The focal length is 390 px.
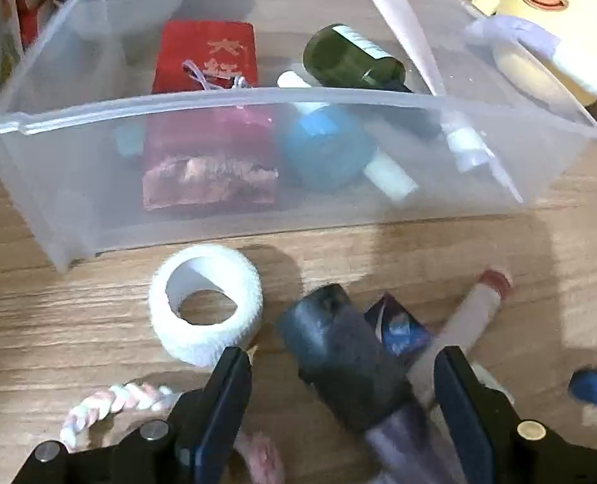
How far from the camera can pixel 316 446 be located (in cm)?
12.2

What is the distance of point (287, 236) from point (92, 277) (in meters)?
0.09

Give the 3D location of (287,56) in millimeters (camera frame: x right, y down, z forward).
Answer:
(-10, -134, 257)

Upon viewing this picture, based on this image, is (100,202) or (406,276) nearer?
(100,202)

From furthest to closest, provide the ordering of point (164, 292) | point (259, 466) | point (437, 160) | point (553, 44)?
point (553, 44) → point (437, 160) → point (164, 292) → point (259, 466)

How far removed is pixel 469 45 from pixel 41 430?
1.089ft

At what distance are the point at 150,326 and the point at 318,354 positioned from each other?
69 mm

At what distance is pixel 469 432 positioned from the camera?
75 millimetres

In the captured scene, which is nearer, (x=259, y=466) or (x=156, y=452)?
(x=156, y=452)

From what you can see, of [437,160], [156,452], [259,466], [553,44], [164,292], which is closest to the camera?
[156,452]

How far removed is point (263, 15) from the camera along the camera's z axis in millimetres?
226

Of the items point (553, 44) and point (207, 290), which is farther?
point (553, 44)

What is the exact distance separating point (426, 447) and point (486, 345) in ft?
0.23

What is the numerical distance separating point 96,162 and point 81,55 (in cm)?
9.1

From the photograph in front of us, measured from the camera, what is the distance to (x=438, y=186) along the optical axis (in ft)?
0.55

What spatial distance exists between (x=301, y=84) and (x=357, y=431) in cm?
18.5

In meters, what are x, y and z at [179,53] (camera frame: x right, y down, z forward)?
(-0.067, -0.102, 0.187)

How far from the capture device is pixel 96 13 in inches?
6.71

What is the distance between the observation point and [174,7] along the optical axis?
0.21 metres

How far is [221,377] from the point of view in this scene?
3.95 inches

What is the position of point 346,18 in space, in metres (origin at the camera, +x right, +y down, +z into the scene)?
(0.029, -0.157, 0.237)

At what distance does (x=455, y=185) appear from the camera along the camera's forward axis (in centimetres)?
16.8

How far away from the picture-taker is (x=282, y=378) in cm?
13.5
